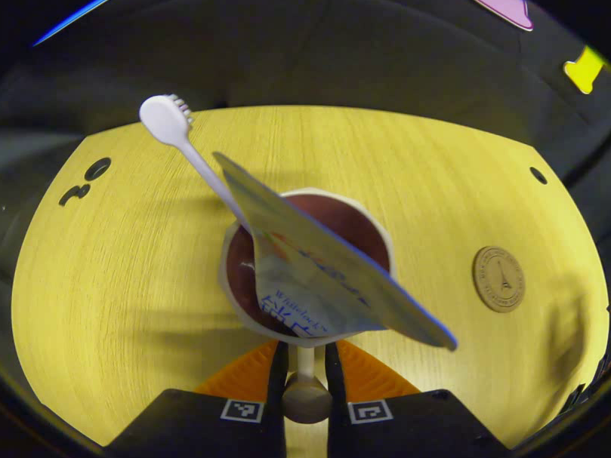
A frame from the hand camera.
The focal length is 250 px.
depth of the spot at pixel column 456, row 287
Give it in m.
Roughly 0.196 m
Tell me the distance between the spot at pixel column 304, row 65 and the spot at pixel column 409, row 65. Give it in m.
Roughly 0.143 m
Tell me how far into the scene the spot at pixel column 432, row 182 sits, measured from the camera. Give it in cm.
Roughly 27.1 cm
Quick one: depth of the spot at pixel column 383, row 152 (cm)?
Roughly 29.3 cm
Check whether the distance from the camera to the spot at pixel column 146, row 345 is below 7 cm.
No
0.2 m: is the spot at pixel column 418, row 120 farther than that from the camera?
Yes
